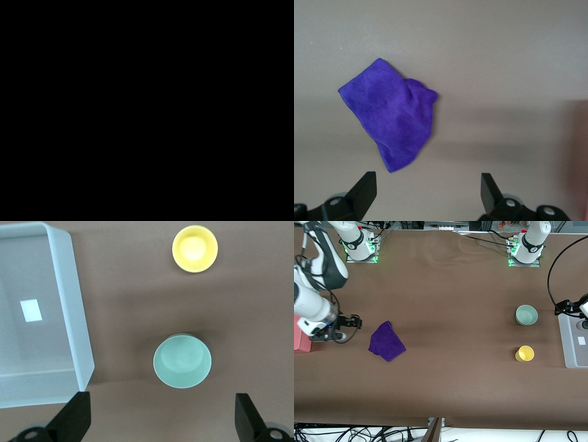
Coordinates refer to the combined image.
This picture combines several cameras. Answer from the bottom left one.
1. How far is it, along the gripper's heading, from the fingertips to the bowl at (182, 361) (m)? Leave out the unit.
0.383
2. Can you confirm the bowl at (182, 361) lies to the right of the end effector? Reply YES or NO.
YES
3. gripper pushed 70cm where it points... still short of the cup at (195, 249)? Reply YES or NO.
NO
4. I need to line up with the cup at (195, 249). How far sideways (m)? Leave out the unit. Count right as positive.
0.040
